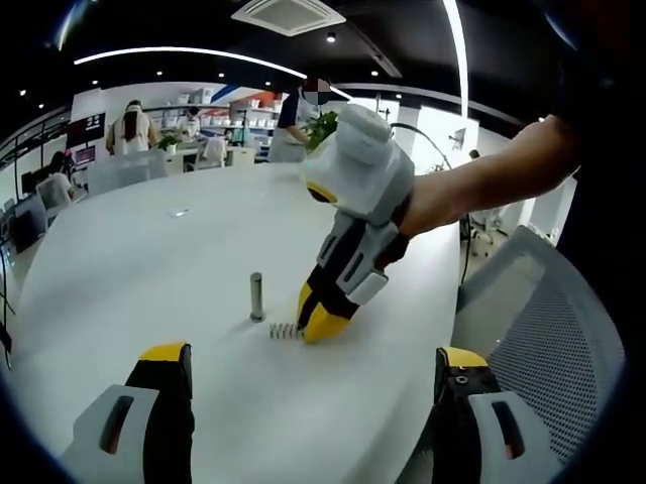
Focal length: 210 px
From the viewpoint of this photo, point (167, 215) is 42 cm away.
Straight-line distance, point (452, 245) to point (410, 387): 45 cm.
Comparing point (395, 119) and point (258, 192), the smaller distance from the camera belongs to point (258, 192).
The range from the camera to point (410, 387) is 16 cm.
Point (178, 328) has a depth from the camera of 18 cm.
Point (452, 245) appears at a camera distance of 49 cm.
